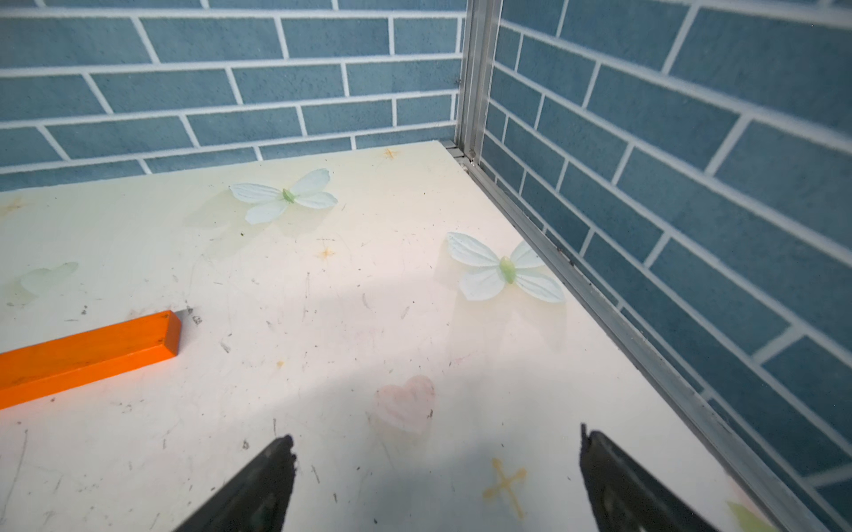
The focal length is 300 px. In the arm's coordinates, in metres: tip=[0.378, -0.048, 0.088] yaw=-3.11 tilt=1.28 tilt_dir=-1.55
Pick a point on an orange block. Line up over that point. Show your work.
Orange block: pixel (87, 355)
Spot straight below the gripper: (426, 507)
Error right in the image ≈ -0.204 m
Error up in the image ≈ 0.062 m
Image right, in the arm's axes = (cos(yaw), sin(yaw)) = (cos(-3.11), sin(-3.11)) = (-1.000, -0.032)
Image up, in the arm's axes = (-sin(yaw), cos(yaw)) = (0.032, -1.000)
Move = error right * image right + error up * image up = -0.204 * (-1.000, -0.032) + 0.062 * (0.032, -1.000) = (0.206, -0.055) m
New position = tip + move = (0.378, -0.048) + (0.206, -0.055) = (0.584, -0.103) m
Distance to move = sqrt(0.206^2 + (-0.055)^2) = 0.213 m
Already lined up (within 0.02 m)? 0.213 >= 0.02, so no
